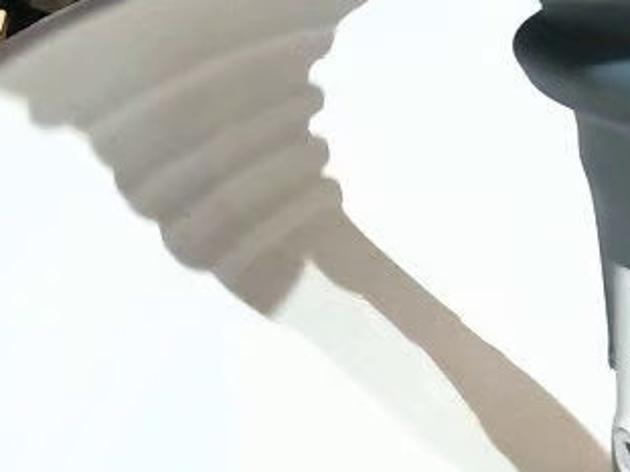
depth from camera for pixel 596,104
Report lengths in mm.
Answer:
59 millimeters.
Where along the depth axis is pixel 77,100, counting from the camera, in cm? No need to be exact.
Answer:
11 centimeters.
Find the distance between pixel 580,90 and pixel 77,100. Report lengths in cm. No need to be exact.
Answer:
8 centimeters.
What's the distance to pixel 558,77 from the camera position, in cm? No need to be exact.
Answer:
6 centimeters.
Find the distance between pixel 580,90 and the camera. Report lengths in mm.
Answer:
60 millimeters.
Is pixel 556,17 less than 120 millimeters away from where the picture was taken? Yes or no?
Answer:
Yes.
